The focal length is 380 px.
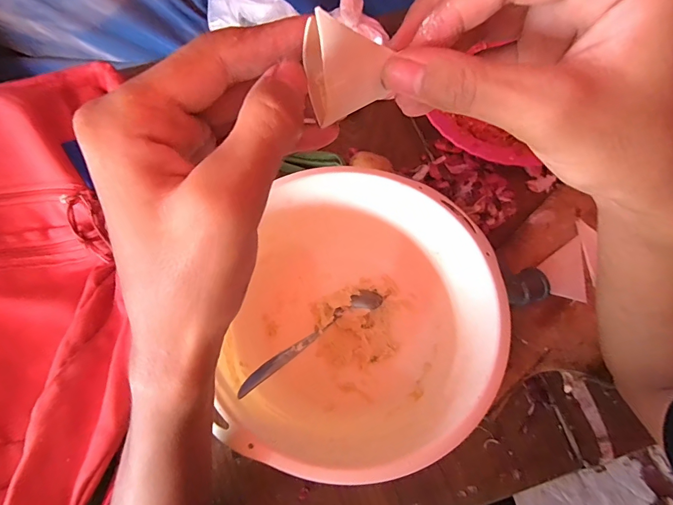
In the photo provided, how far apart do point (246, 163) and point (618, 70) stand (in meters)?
0.123

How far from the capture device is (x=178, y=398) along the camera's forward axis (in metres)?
0.142

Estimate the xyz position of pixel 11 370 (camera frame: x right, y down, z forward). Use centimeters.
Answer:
(-30.8, 11.2, 33.8)

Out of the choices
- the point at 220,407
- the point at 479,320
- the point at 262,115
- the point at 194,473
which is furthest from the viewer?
the point at 479,320

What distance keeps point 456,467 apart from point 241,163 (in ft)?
1.145

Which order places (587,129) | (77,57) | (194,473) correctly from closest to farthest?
(587,129), (194,473), (77,57)

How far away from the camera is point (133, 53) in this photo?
71.9 cm

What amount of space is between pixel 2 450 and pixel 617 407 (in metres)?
0.561

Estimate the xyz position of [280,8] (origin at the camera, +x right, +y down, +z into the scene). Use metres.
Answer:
(-0.055, -0.233, 0.379)

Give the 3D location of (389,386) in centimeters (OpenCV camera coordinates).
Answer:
(5.0, 13.1, 36.3)

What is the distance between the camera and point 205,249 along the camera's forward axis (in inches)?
4.42

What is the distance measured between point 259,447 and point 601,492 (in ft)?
3.818

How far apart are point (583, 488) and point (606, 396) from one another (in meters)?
0.884

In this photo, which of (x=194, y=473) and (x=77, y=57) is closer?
(x=194, y=473)

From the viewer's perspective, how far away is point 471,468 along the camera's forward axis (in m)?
0.343

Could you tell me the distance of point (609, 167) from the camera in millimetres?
143

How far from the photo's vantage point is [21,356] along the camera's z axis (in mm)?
347

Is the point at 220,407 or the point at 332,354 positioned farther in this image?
the point at 332,354

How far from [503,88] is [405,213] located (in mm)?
217

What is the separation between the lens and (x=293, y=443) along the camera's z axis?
266 mm

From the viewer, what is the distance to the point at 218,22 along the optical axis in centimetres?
34.3

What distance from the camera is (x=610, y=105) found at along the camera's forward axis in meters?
0.133

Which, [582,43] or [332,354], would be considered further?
[332,354]
